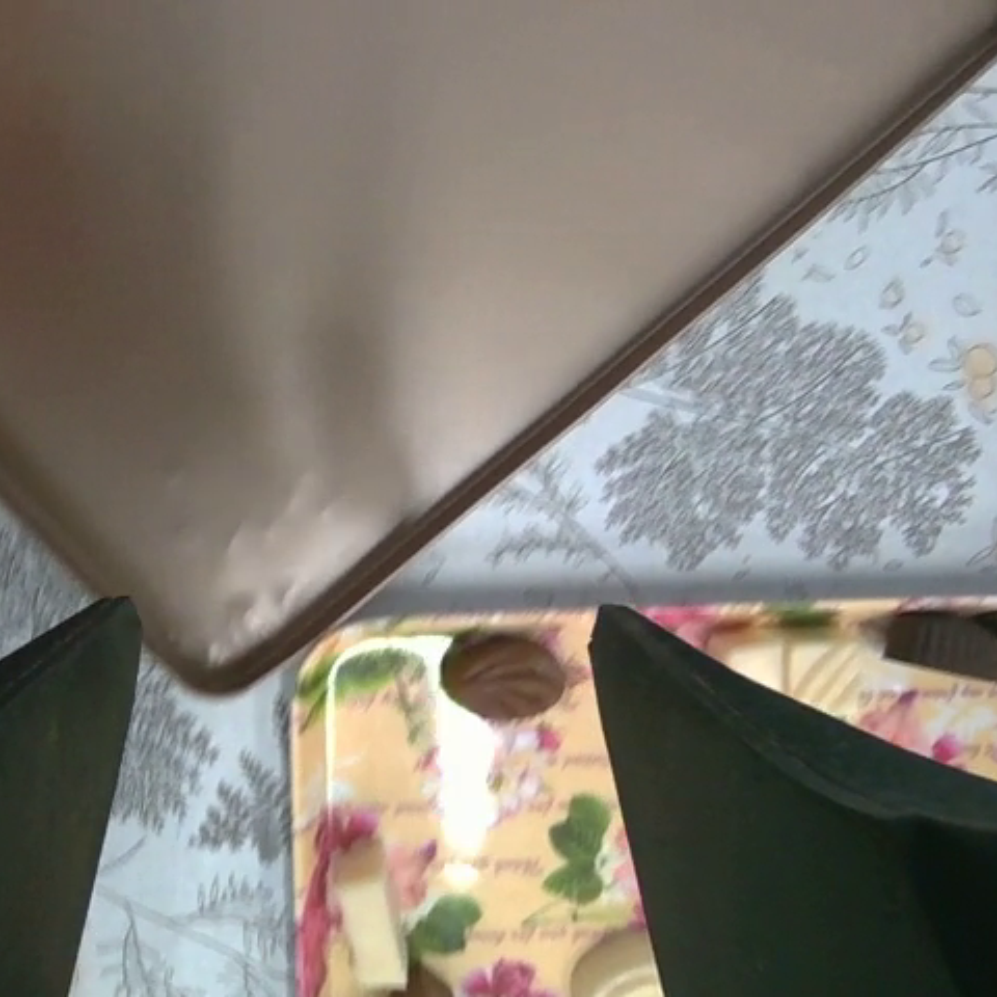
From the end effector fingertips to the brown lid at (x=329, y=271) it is 13.1 centimetres.
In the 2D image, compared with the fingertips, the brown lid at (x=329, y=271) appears higher.
